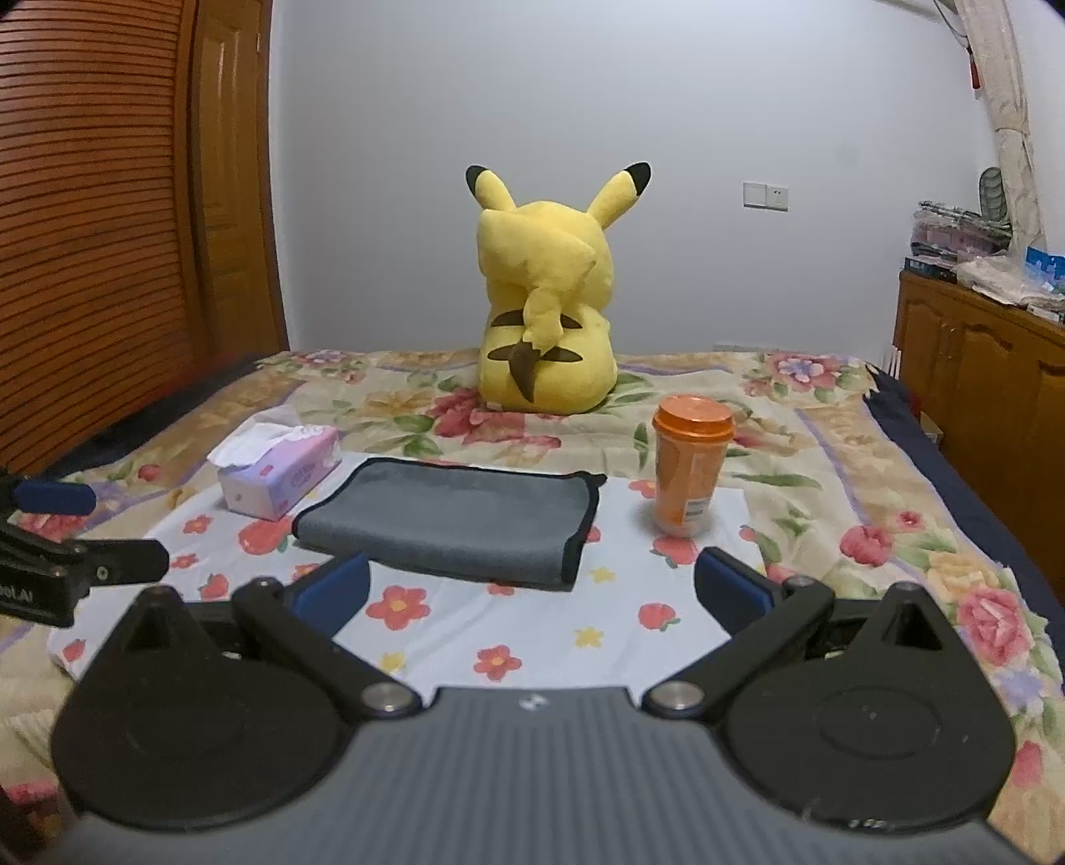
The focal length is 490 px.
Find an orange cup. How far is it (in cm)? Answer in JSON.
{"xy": [697, 428], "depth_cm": 44.7}
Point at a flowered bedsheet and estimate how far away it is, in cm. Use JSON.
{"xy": [841, 506], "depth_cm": 55.9}
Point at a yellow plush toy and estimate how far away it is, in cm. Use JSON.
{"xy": [541, 253], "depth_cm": 73.0}
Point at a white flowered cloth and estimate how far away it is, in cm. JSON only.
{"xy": [630, 623], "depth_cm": 39.5}
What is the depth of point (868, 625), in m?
0.07
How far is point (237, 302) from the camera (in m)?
1.69
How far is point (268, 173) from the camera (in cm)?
170.4
